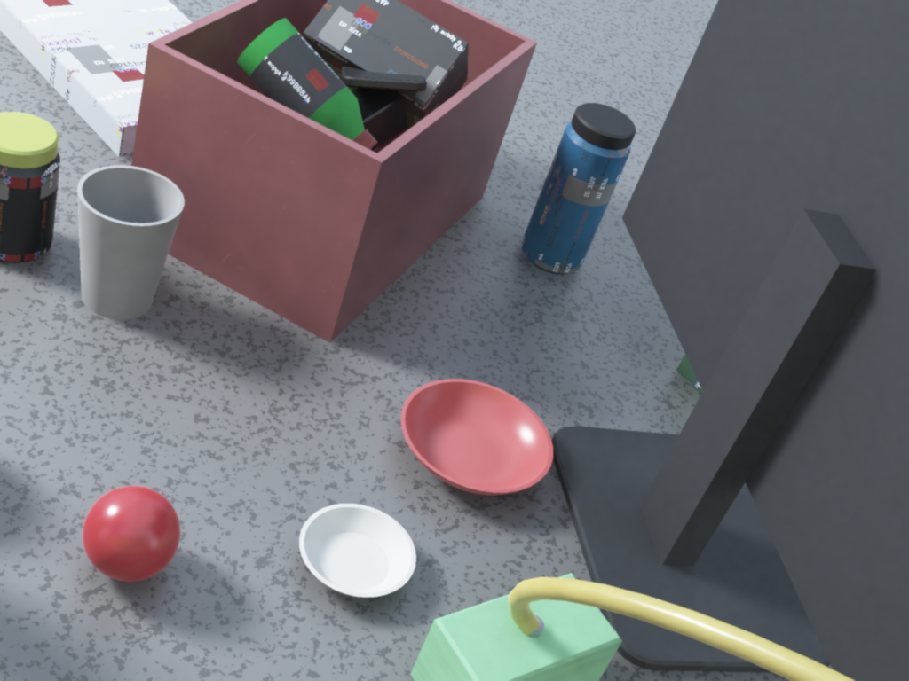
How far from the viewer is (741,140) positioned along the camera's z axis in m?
0.869

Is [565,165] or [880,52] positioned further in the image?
[565,165]

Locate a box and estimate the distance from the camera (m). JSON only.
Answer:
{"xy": [391, 49], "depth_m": 1.016}

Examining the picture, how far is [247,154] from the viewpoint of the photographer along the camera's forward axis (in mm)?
908

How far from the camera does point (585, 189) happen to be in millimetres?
1064

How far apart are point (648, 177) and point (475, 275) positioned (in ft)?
0.595

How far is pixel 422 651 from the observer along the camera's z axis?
727mm

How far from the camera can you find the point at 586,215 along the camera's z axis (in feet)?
3.552

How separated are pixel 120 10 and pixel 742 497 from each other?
76.4 cm

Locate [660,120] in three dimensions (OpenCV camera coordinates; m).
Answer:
(0.244, -0.261, 1.445)

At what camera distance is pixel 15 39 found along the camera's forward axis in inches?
45.83

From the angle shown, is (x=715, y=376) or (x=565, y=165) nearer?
(x=715, y=376)

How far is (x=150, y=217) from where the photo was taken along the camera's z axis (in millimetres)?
920

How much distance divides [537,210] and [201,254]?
12.18 inches

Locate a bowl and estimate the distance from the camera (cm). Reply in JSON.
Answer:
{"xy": [357, 550], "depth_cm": 80.3}

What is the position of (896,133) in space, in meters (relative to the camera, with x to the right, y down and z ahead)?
(0.255, -0.120, 0.706)

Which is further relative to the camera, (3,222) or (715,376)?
(3,222)

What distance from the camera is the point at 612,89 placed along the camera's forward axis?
1474 mm
